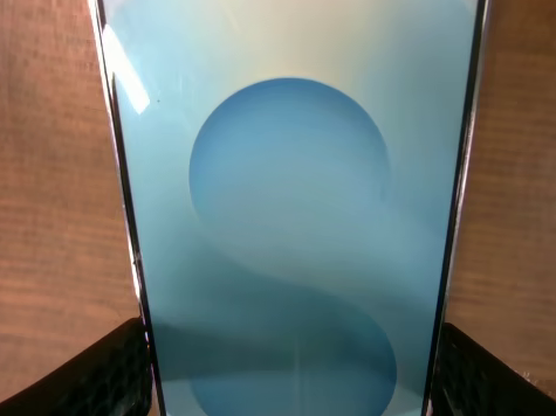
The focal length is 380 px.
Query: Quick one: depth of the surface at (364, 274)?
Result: 8.5 centimetres
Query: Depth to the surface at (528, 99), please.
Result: 7.6 centimetres
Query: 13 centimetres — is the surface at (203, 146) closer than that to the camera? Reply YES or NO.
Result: YES
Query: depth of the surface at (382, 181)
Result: 7.9 centimetres
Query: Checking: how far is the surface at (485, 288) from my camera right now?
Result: 9.1 centimetres
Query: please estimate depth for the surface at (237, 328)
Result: 9.0 centimetres
